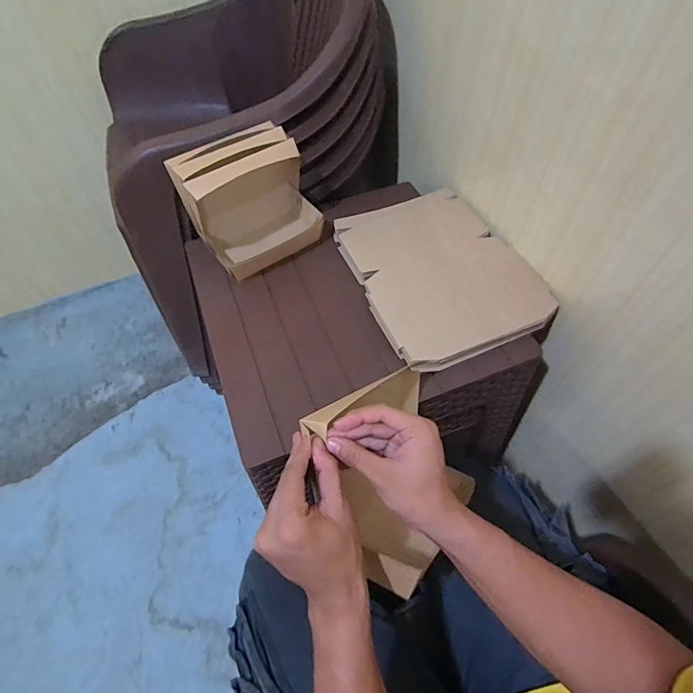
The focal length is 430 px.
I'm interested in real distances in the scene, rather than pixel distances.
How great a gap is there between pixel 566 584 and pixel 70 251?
152.8 centimetres

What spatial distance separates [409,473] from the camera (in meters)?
0.38

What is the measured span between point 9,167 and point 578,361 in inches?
56.72

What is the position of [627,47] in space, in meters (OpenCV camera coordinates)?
(0.287, -0.303, 0.428)

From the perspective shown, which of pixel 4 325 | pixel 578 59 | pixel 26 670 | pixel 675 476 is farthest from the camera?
pixel 4 325

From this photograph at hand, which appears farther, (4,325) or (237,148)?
(4,325)

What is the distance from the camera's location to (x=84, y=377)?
133.3cm

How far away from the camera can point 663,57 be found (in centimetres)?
39.7

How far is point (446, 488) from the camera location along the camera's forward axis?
37.6 centimetres

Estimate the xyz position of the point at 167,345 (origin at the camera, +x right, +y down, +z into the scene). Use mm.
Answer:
(-564, -2, 1378)

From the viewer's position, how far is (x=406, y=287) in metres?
0.67

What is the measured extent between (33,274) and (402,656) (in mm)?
1489

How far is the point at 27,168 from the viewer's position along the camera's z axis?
46.36 inches

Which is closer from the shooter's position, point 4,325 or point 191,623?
point 191,623

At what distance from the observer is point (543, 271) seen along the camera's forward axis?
0.66 meters

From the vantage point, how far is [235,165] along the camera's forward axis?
2.109ft

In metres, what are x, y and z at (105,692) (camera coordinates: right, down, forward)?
(-0.488, 0.706, 0.885)

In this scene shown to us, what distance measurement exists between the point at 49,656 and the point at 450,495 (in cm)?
104.3

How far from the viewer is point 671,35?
38.5 centimetres

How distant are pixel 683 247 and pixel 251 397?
0.54 m

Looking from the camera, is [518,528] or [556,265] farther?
[556,265]

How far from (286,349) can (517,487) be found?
0.40 meters

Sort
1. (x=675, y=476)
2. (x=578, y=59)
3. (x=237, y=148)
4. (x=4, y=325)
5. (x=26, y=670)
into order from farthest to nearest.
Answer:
(x=4, y=325), (x=26, y=670), (x=237, y=148), (x=675, y=476), (x=578, y=59)
